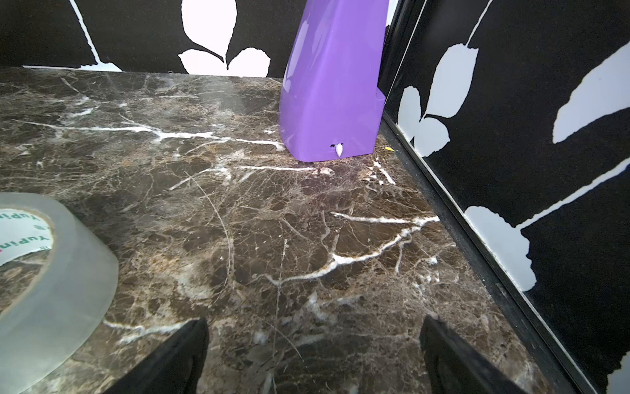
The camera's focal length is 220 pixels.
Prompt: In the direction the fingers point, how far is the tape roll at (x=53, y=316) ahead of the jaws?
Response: 0.009 m

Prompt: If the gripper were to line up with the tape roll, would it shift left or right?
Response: Left

